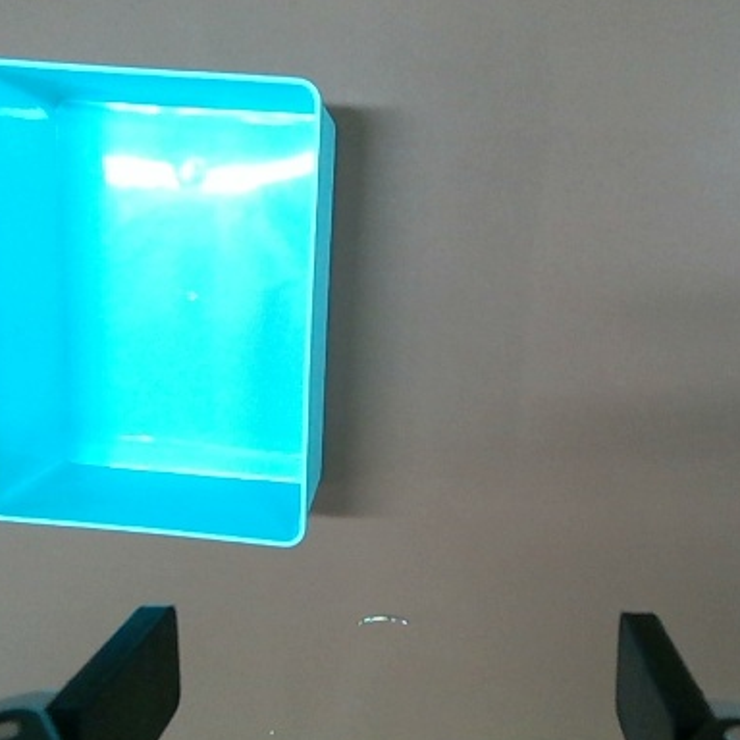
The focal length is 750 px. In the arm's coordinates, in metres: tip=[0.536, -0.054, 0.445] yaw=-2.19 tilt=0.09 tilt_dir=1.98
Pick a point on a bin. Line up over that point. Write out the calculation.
Bin: pixel (317, 288)
Where the gripper would land: (459, 359)
Offset right in the picture ≈ -0.096 m
Offset up in the picture ≈ 0.064 m
Picture right, in the arm's axes = (cos(yaw), sin(yaw)) = (cos(-2.19), sin(-2.19)) = (-0.580, -0.814)
Picture up, in the arm's axes = (-sin(yaw), cos(yaw)) = (0.814, -0.580)
Move = offset right · picture right + offset up · picture up = -0.096 · (-0.580, -0.814) + 0.064 · (0.814, -0.580) = (0.108, 0.041) m
Goal = tip + move = (0.536, -0.054) + (0.108, 0.041) = (0.644, -0.013) m
Length of the move = √(0.108² + 0.041²) = 0.116 m
Lined up before moving (within 0.02 m)? 0.116 ≥ 0.02, so no
